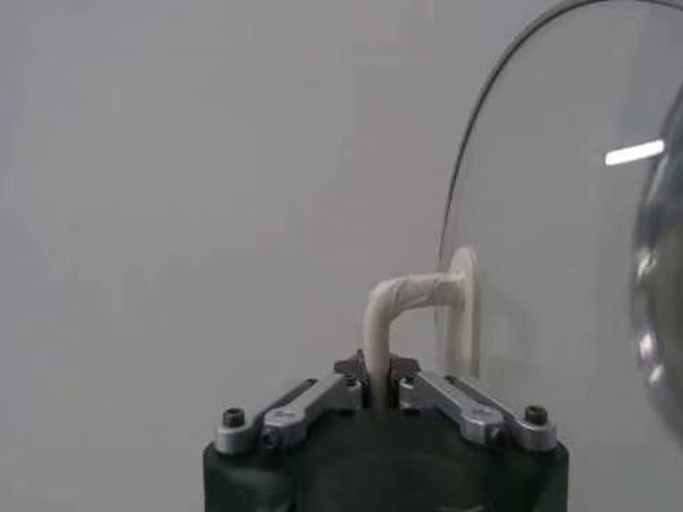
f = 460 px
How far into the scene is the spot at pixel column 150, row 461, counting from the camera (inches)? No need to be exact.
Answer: About 22 inches.
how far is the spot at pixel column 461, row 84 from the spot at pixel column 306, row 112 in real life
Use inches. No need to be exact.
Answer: About 8 inches.
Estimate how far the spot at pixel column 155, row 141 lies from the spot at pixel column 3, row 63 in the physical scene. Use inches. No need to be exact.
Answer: About 10 inches.
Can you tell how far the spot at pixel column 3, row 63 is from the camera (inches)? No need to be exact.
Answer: About 25 inches.
